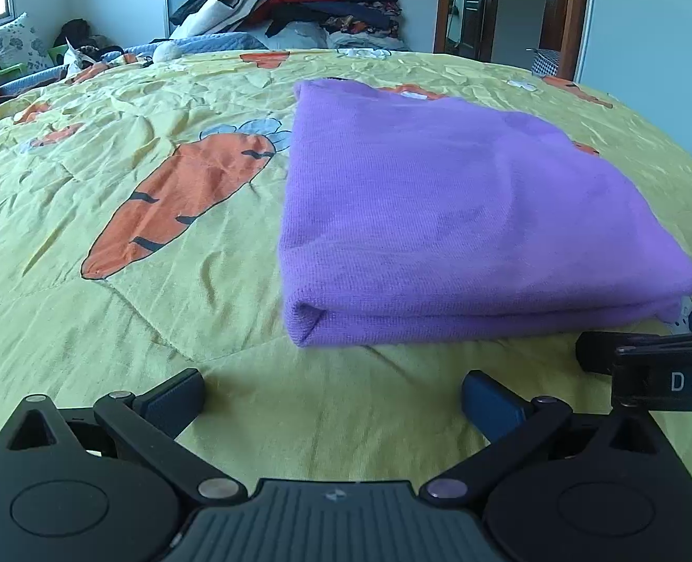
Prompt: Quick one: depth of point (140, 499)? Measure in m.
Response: 0.052 metres.

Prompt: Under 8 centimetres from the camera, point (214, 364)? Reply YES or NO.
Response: NO.

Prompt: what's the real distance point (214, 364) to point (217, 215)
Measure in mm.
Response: 110 millimetres.

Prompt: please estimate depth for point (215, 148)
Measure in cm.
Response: 29.7 centimetres.

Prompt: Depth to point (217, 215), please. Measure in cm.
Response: 22.5 centimetres.

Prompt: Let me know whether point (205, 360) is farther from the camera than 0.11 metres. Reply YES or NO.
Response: YES.

